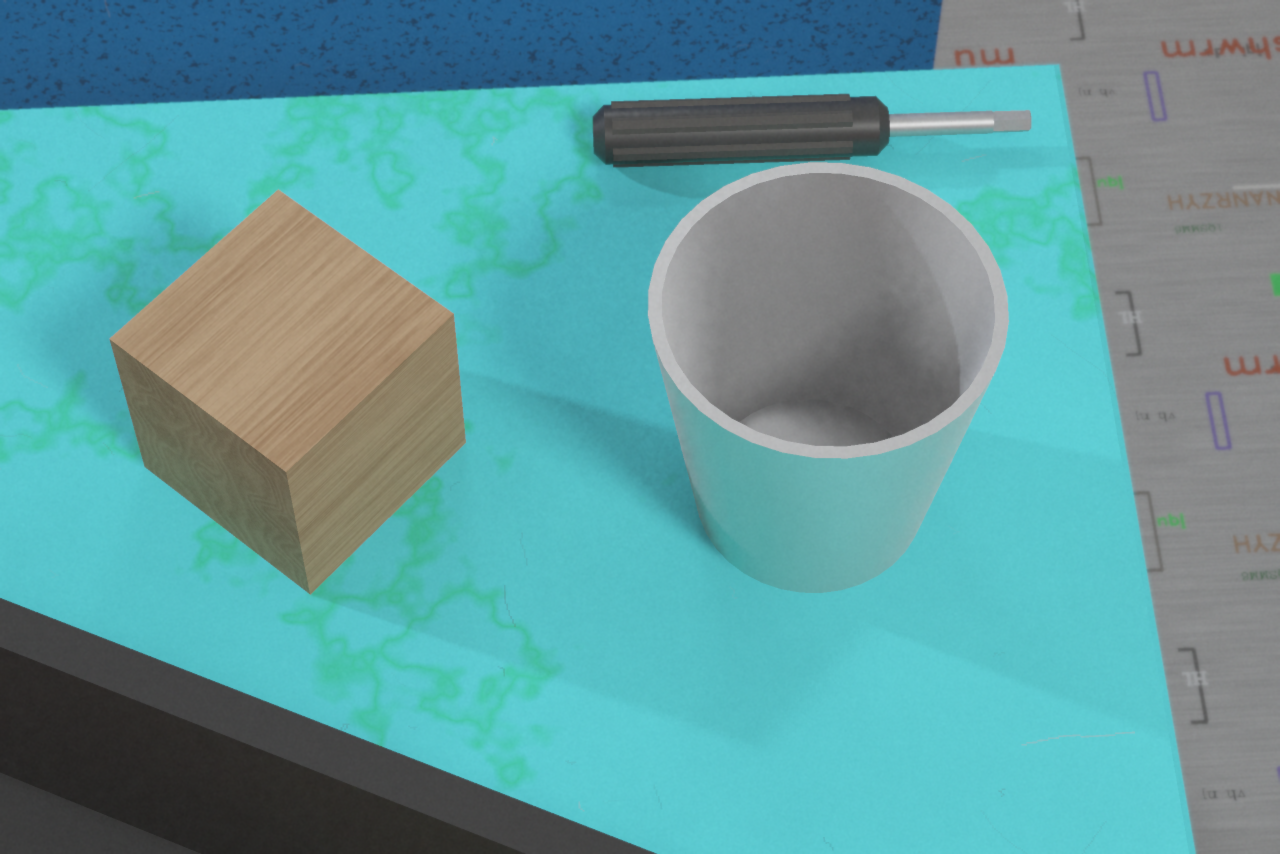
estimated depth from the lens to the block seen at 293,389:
65.3 centimetres
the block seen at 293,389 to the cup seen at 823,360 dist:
13.3 centimetres
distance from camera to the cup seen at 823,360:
70.3 centimetres
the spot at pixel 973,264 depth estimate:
64.7 centimetres
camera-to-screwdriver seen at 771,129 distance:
74.6 centimetres
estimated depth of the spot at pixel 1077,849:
65.3 centimetres
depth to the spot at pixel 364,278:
67.0 centimetres
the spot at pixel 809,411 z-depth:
71.2 centimetres
